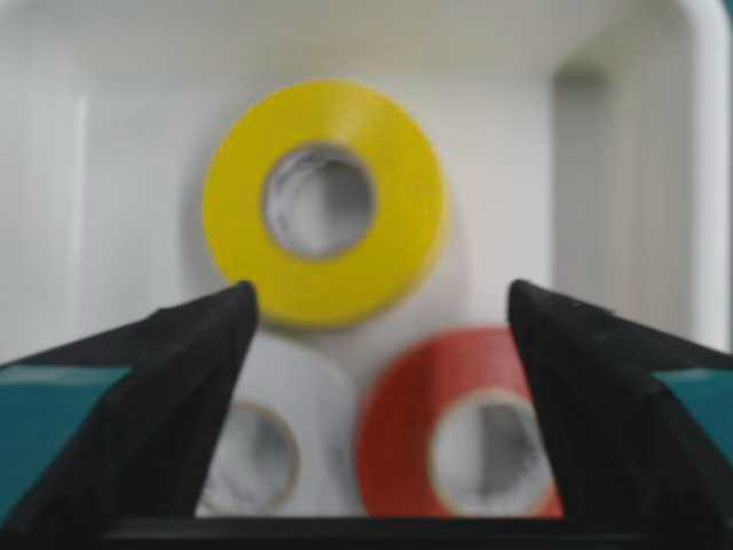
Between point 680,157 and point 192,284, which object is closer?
point 680,157

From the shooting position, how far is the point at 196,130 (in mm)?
239

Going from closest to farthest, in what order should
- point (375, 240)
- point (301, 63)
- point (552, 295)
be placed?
point (552, 295) → point (375, 240) → point (301, 63)

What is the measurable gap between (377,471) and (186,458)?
72 millimetres

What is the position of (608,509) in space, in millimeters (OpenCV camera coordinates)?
(42, 39, 120)

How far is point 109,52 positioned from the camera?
0.741 feet

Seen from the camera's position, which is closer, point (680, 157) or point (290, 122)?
point (680, 157)

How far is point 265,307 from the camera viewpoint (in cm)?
21.3

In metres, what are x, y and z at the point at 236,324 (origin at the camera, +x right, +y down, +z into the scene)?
(-0.025, 0.012, 0.154)

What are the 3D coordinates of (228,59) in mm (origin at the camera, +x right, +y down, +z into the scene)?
(-40, -66, 228)

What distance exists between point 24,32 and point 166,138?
0.052m

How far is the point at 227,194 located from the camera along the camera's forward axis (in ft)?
0.707

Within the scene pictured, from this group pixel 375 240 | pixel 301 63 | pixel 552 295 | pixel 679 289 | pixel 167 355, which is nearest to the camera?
pixel 167 355

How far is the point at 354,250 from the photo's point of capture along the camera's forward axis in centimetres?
20.9

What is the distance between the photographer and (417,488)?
0.190 meters

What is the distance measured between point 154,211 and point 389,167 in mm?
84

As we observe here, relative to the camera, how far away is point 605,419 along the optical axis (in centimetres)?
10.5

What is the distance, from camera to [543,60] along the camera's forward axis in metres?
0.221

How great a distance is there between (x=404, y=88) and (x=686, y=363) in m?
0.149

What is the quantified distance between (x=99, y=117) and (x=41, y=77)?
2.4 centimetres

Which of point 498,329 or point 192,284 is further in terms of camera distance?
point 192,284

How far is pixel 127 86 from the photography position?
0.787ft

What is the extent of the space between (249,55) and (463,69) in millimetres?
67
